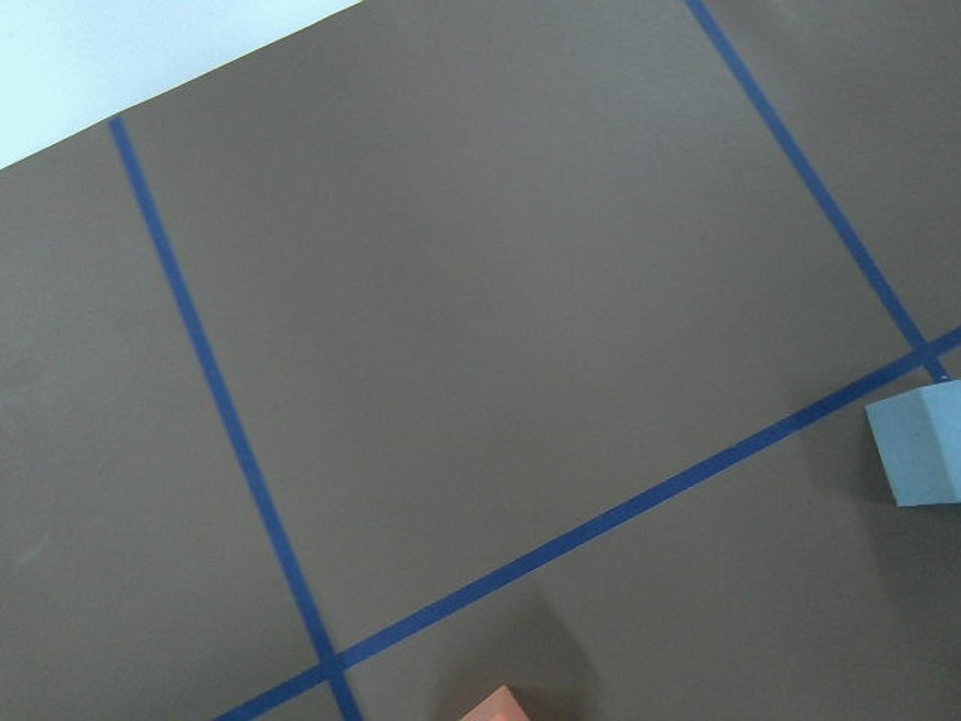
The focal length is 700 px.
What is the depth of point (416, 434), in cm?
43.6
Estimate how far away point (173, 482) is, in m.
0.437
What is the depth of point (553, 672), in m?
0.403
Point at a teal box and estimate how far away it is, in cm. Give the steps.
Position in the image: (916, 424)
Edges: (913, 391), (921, 503)
Size in pixels = √((921 - 913)² + (503 - 391)²) = 112 px
Actual size ≈ 6.6 cm
Depth = focal length × actual size / size in pixels = 700 × 6.6 / 112 = 41.2 cm
